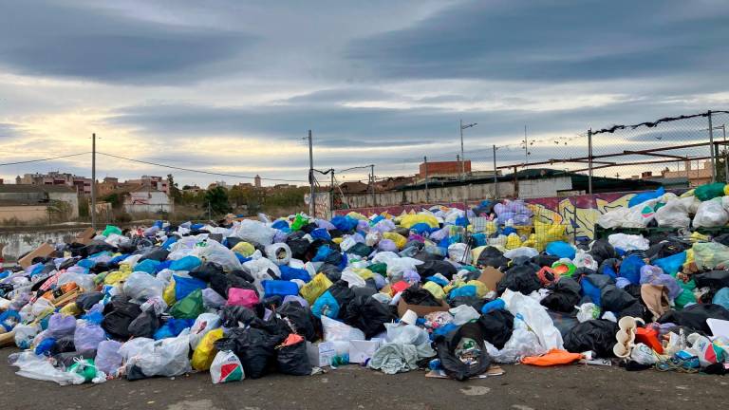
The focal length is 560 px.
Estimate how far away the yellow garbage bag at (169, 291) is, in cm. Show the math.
Opposite edges: (171, 277), (172, 304)
True size ≈ 31.5 cm
Apparent size = √((172 - 171)² + (304 - 277)²) = 27 px
Depth = focal length × true size / apparent size = 560 × 31.5 / 27 = 653.3 cm
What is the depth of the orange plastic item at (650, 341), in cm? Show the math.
Opposite edges: (635, 333), (663, 348)
True size ≈ 30.1 cm
Apparent size = √((663 - 635)² + (348 - 333)²) = 32 px
Depth = focal length × true size / apparent size = 560 × 30.1 / 32 = 526.8 cm
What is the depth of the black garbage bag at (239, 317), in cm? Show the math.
Opposite edges: (221, 316), (257, 316)
True size ≈ 37.7 cm
Apparent size = 257 - 221 = 36 px
Depth = focal length × true size / apparent size = 560 × 37.7 / 36 = 586.4 cm
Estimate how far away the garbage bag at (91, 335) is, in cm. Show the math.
Opposite edges: (73, 337), (105, 337)
True size ≈ 33.9 cm
Apparent size = 105 - 73 = 32 px
Depth = focal length × true size / apparent size = 560 × 33.9 / 32 = 593.2 cm
